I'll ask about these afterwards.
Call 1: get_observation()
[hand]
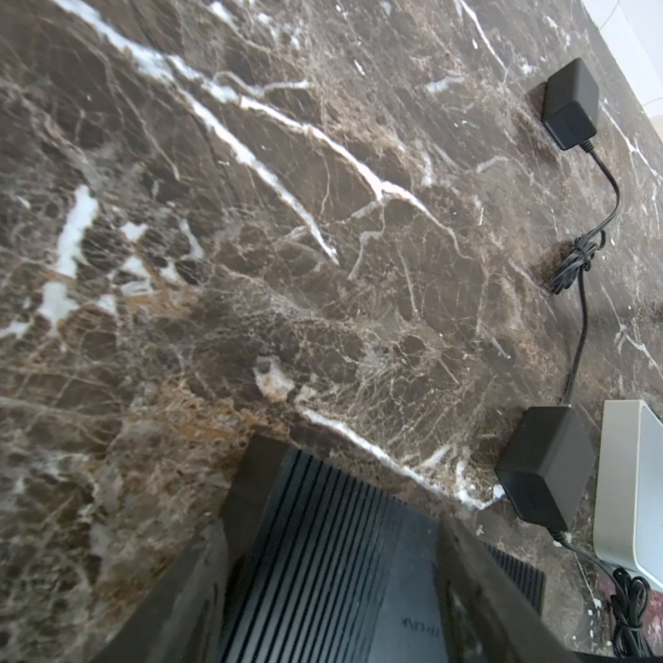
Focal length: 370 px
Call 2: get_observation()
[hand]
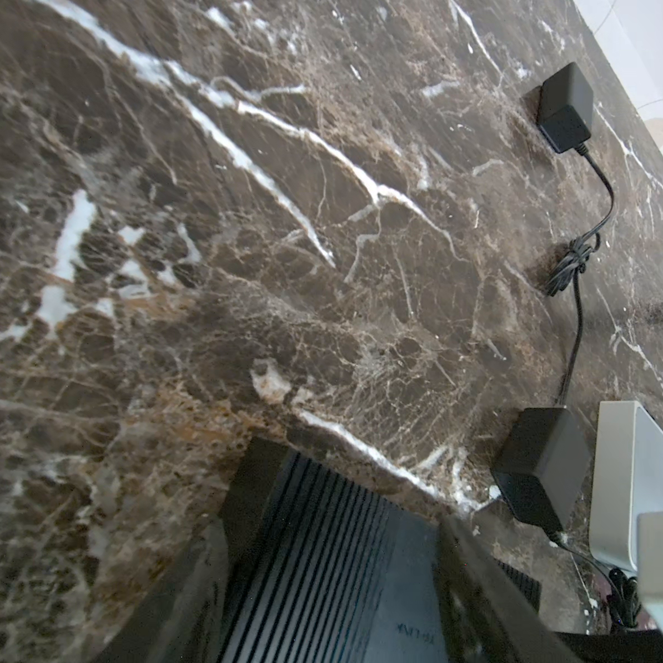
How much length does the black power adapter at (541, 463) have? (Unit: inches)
2.4
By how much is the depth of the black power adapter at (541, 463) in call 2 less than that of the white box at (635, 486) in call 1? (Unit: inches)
2.2
